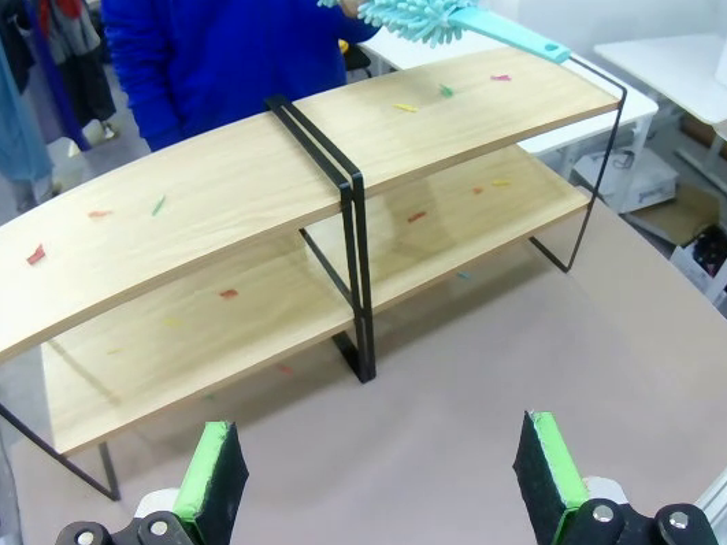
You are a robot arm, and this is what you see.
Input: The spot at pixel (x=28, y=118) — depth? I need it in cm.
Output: roughly 216.7 cm
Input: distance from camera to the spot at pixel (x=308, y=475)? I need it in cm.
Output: roughly 61.8 cm
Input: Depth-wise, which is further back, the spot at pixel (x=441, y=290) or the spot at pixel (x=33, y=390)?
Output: the spot at pixel (x=33, y=390)
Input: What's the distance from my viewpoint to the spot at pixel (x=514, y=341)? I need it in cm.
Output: roughly 74.1 cm
